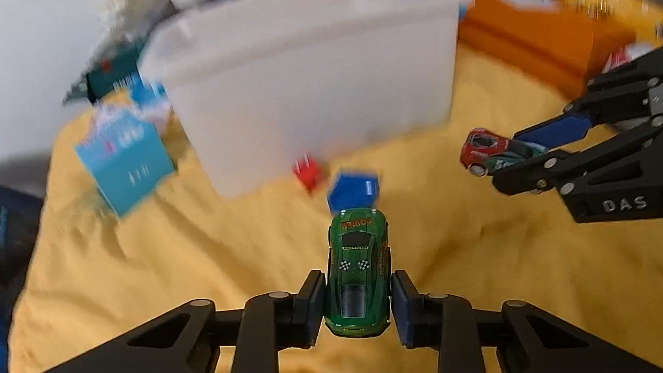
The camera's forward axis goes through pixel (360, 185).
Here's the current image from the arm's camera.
Question: position of the green toy car wrt camera, x right, y down, z forward, units mm?
Answer: [0, 28, 139]

